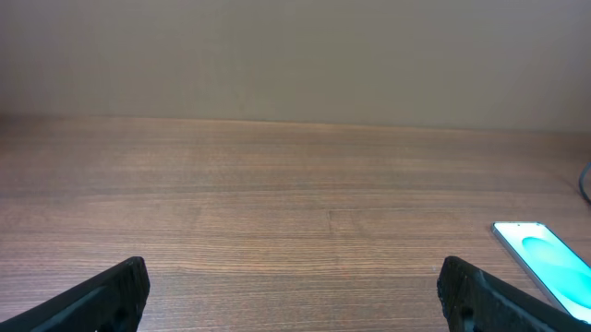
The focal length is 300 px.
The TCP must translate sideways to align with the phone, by two hundred eighty-three millimetres right.
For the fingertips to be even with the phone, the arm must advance one hundred sixty-nine millimetres.
